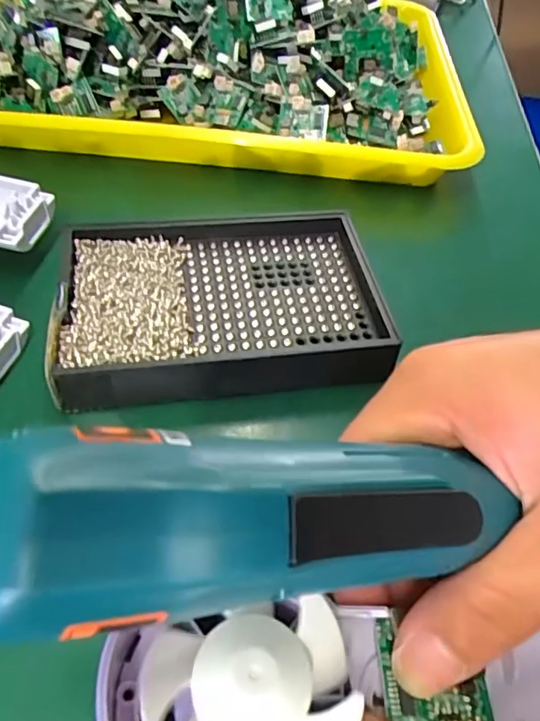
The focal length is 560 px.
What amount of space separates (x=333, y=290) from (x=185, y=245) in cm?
7.4

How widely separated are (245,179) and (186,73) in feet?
0.244

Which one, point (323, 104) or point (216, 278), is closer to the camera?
point (216, 278)

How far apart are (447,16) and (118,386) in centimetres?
49.5

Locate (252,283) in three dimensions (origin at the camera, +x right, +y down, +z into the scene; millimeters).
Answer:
(-8, -35, 257)

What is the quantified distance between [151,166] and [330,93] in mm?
115

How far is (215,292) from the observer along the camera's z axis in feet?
0.825

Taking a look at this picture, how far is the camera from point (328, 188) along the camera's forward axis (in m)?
0.342

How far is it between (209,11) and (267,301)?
0.207 m

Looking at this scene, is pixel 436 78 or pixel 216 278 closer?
pixel 216 278

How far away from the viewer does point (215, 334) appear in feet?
0.774

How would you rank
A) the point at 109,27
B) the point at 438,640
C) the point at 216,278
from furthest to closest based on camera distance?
the point at 109,27
the point at 216,278
the point at 438,640

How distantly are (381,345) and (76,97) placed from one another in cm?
23.0

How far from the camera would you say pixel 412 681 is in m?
0.142

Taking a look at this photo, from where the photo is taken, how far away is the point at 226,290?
0.253 meters

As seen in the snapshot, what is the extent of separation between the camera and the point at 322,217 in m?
0.277

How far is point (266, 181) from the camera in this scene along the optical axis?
0.340 meters

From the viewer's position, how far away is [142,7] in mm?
339

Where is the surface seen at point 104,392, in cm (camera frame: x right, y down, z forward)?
(-6.3, 1.2, 21.6)

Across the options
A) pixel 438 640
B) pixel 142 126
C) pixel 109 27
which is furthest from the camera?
pixel 109 27

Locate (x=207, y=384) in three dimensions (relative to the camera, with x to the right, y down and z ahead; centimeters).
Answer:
(-2.5, 1.0, 22.4)

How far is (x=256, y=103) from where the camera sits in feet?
1.114
